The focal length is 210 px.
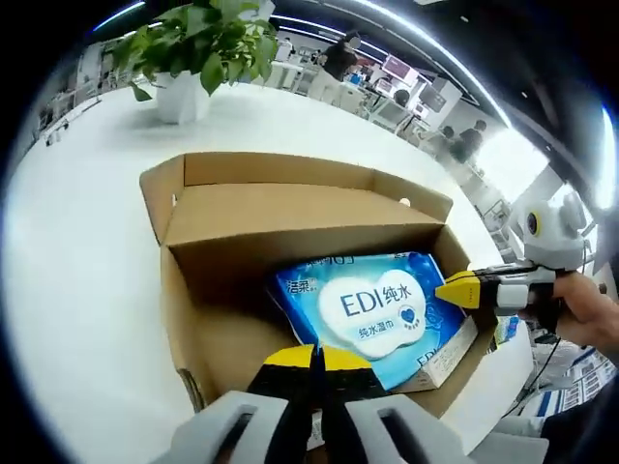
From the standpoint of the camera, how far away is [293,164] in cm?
24.8

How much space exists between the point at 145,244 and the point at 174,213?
90 millimetres

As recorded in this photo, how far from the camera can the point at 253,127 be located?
0.370 metres

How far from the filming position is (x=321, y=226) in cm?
13.6

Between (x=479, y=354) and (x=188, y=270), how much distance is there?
9.98 inches

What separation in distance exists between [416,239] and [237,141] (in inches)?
13.36

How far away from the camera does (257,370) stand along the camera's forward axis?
0.138m

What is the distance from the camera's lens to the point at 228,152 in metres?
0.198

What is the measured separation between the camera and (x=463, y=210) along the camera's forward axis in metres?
0.637

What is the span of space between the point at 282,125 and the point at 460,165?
3.516 m

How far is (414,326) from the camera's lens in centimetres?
15.7

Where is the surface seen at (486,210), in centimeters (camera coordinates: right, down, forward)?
(362.8, -90.4, 322.4)

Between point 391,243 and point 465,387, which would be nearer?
point 465,387

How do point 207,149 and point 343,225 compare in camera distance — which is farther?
point 207,149

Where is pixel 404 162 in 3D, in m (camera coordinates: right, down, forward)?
(0.292, -0.304, 0.604)

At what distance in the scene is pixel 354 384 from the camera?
0.229 feet

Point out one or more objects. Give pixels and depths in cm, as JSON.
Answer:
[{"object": "white carton", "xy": [447, 350], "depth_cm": 14.5}]

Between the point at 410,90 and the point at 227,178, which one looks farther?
the point at 410,90
